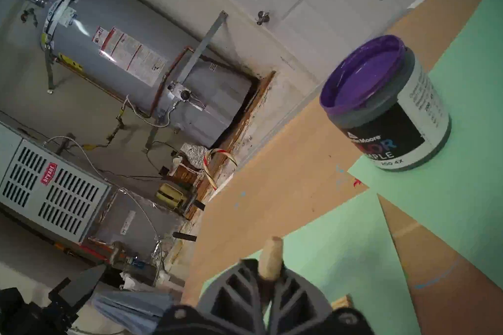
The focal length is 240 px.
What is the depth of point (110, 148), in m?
1.770
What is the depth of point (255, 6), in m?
1.189
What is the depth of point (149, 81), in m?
1.371
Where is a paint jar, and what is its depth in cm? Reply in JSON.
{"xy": [379, 97], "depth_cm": 13.6}
